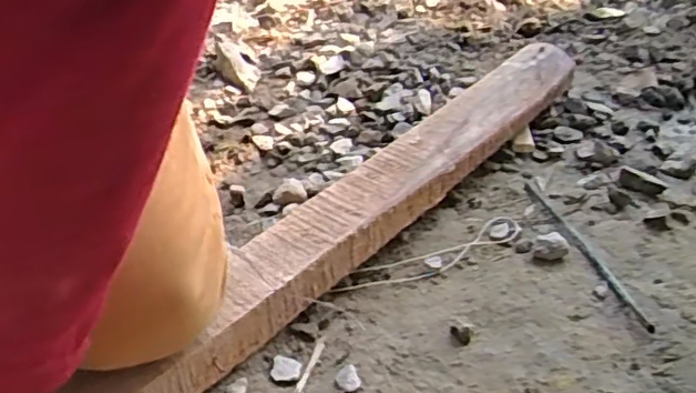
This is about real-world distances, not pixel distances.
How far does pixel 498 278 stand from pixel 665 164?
24.8 centimetres

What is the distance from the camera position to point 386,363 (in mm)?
478

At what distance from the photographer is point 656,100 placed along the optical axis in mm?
777

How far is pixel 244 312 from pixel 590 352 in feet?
0.805

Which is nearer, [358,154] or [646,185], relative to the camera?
[646,185]

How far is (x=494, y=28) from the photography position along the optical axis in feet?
3.050

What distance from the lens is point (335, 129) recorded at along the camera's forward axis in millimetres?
741

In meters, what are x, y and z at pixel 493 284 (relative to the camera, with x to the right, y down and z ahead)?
(0.115, 0.070, 0.537)

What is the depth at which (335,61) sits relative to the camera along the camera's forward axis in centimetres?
83.1

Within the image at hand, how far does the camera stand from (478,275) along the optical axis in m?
0.551

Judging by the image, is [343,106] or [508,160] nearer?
[508,160]

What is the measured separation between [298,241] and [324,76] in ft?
1.143

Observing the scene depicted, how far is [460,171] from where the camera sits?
62.4 centimetres

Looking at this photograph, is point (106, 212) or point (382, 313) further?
point (382, 313)

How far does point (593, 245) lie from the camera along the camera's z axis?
0.566m

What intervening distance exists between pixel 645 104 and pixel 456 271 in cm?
37.6

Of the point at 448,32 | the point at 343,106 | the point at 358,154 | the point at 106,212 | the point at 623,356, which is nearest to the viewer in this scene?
the point at 106,212

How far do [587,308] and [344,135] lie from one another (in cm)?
32.4

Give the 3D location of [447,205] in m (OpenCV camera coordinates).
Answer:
(0.093, 0.009, 0.634)

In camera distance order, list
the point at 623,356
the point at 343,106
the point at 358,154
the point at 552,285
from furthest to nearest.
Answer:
the point at 343,106 > the point at 358,154 > the point at 552,285 > the point at 623,356

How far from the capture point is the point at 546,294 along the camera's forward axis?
52.3 centimetres

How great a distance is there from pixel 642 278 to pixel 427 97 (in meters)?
0.321

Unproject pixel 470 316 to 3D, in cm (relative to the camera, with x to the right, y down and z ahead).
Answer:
(9.2, 9.0, 50.8)
